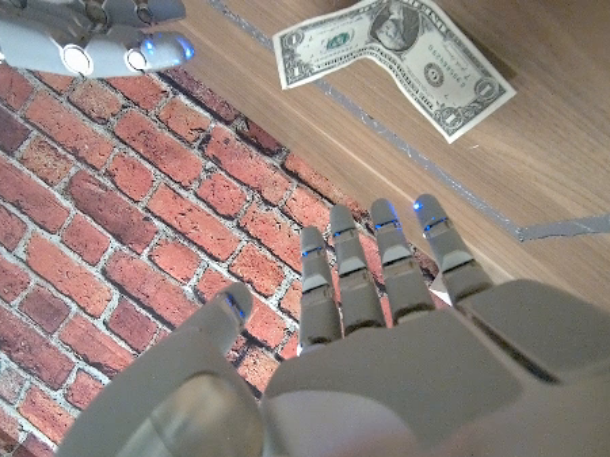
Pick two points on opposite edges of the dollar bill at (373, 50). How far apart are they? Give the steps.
Actual size ≈ 12.4 cm
Edge pixels: (295, 25), (513, 95)
Size in pixels = √((513 − 295)² + (95 − 25)²) = 229 px
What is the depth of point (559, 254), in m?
0.272
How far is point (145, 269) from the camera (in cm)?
53.6
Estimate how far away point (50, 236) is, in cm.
54.0
